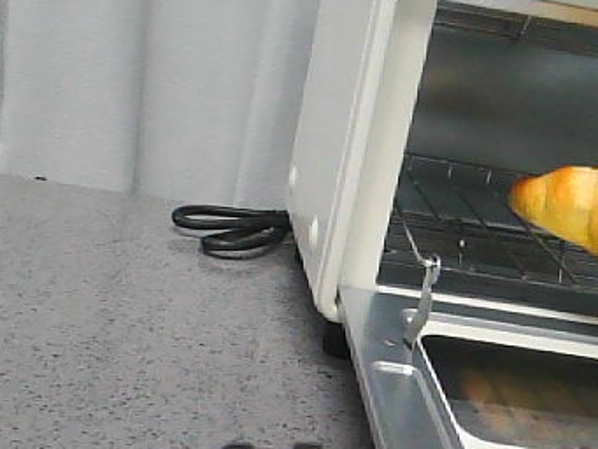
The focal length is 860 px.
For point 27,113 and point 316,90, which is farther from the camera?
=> Point 27,113
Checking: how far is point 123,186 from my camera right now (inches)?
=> 26 in
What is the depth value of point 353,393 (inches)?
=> 16 in
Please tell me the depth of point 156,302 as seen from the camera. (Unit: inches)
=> 18 in
